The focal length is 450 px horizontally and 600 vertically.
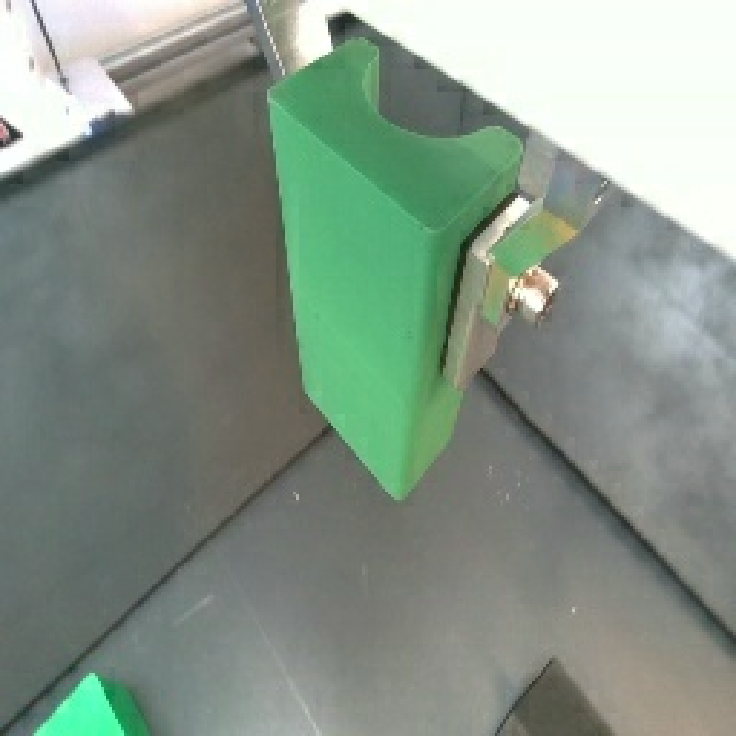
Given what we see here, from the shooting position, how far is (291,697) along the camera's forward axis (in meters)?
0.30

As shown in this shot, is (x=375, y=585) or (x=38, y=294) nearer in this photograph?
(x=38, y=294)

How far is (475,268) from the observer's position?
10.7 cm

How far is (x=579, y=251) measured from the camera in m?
0.37

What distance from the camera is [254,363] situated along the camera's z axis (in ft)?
1.13

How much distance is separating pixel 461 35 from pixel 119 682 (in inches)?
13.70

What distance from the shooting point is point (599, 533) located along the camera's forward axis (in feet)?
1.17

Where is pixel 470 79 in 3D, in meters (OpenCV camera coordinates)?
(0.020, -0.039, 0.079)

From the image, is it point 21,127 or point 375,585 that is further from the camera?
point 21,127

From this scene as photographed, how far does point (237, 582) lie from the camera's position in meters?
0.33

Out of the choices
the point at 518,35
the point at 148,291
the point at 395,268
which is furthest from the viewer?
the point at 148,291

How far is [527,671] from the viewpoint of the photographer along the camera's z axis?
312 mm

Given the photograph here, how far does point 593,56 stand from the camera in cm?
6.4

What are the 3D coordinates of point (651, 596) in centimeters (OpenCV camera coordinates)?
(22.1, 12.8, 33.7)

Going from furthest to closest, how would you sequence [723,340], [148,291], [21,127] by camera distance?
[21,127]
[723,340]
[148,291]

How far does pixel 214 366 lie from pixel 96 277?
0.285 feet

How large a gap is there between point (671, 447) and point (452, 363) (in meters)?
0.30

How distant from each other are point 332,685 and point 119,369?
214 millimetres

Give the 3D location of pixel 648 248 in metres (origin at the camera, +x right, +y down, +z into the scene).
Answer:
(0.227, -0.072, 0.350)

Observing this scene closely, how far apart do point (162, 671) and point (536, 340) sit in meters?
0.35

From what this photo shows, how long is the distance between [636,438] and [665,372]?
1.71 inches

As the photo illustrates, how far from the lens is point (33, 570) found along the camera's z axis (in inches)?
11.10

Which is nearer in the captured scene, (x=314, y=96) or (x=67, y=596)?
(x=314, y=96)
